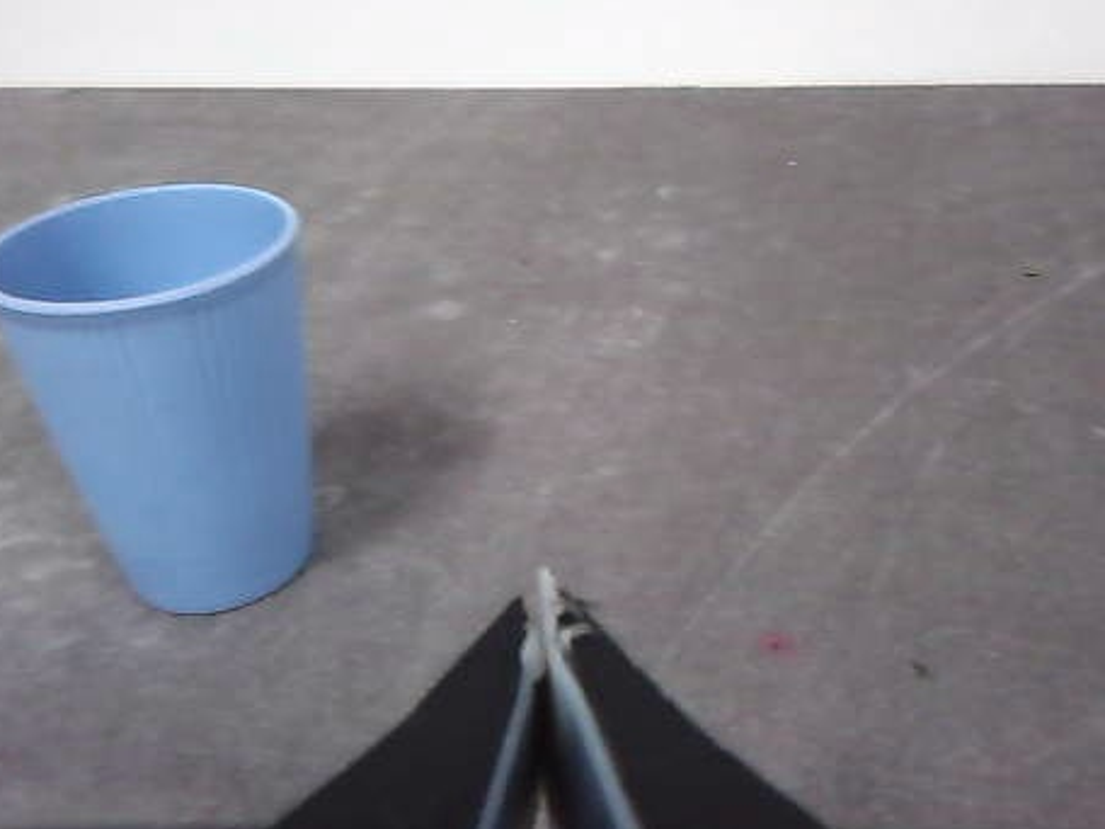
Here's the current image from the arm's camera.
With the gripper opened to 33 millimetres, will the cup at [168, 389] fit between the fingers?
no
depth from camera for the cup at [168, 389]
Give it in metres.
about 0.260 metres
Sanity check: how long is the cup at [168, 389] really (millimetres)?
about 118 millimetres
